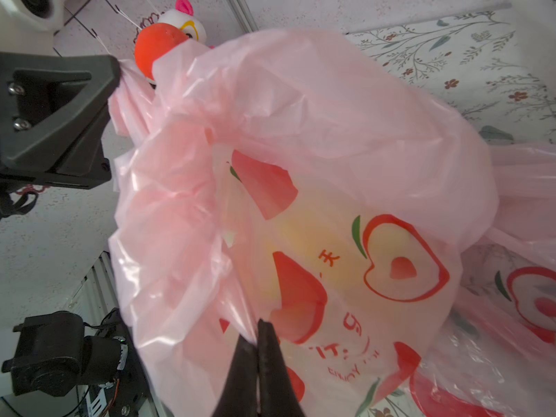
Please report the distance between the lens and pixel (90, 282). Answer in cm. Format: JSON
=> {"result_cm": 56.4}
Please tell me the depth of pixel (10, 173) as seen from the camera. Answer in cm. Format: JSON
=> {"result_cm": 12.3}
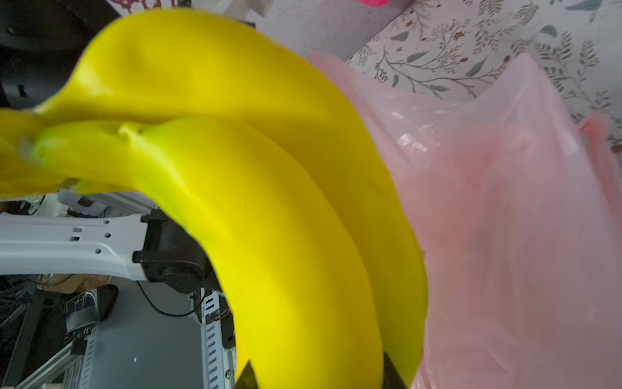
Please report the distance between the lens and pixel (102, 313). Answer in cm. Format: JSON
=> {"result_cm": 60.8}
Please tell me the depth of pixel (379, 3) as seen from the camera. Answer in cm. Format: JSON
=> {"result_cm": 45.0}
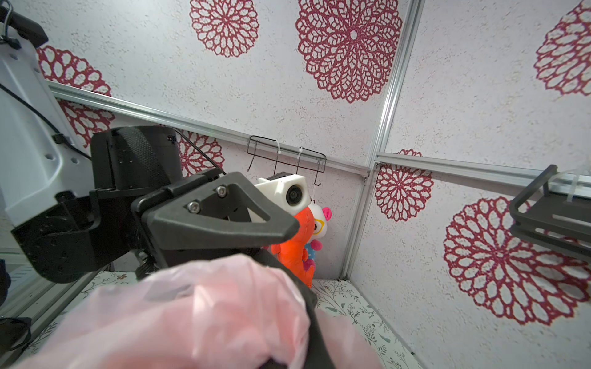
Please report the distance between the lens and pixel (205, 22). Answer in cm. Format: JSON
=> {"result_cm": 52.2}
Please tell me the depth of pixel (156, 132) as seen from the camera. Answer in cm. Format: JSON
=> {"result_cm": 18.2}
